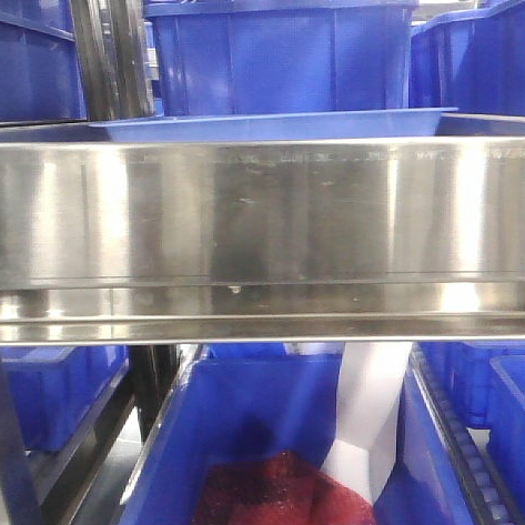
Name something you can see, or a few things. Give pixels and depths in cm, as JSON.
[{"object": "roller conveyor rail", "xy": [457, 440], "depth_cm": 97.7}, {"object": "dark metal shelf post", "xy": [110, 34], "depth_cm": 95.5}]
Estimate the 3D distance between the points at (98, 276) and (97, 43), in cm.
84.2
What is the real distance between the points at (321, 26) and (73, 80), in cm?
54.1
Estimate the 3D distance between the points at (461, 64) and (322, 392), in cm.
55.9
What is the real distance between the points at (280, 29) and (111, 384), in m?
0.78
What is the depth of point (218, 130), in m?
0.49
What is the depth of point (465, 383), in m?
0.99
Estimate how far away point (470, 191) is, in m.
0.25
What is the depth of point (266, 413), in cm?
89.4
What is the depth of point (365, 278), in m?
0.26
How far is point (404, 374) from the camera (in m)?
0.81
